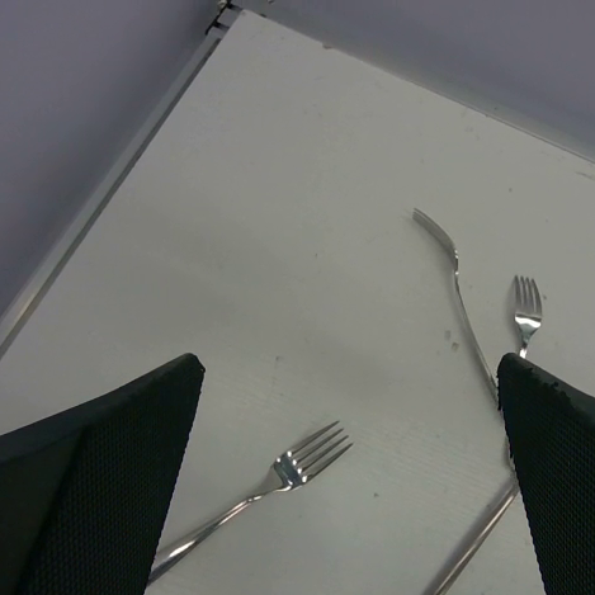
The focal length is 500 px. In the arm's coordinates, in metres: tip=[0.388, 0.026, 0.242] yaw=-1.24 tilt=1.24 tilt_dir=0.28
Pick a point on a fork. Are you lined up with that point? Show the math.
Fork: at (300, 466)
Going straight down, the gripper lands at: (306, 462)
Offset right in the image: about -0.005 m
Offset up in the image: about -0.002 m
Image right, in the arm's axes = (cos(yaw), sin(yaw)) = (cos(-1.24), sin(-1.24)) = (0.325, -0.946)
Image up, in the arm's axes = (-sin(yaw), cos(yaw)) = (0.946, 0.325)
Move = offset right * image right + offset up * image up = -0.005 * (0.325, -0.946) + (-0.002) * (0.946, 0.325) = (-0.004, 0.004) m
Target = tip + move = (0.388, 0.026) + (-0.004, 0.004) = (0.384, 0.030) m
Distance to move = sqrt((-0.004)^2 + 0.004^2) = 0.006 m
Lined up (within 0.02 m)? 0.006 < 0.02, so yes
